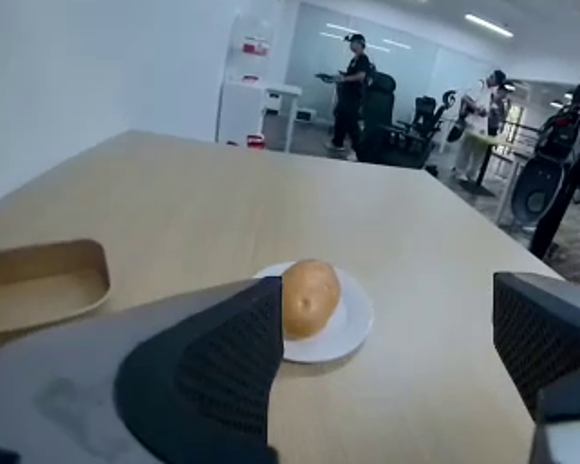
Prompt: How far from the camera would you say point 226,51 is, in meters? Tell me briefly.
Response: Close to 1.54 meters.

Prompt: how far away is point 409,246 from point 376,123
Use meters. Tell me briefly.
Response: Estimated: 1.78 meters.

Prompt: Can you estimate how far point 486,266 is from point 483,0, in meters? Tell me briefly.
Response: Approximately 5.97 meters.

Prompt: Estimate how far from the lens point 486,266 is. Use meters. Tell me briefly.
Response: Close to 0.41 meters.

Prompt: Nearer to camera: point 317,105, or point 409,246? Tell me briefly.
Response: point 409,246

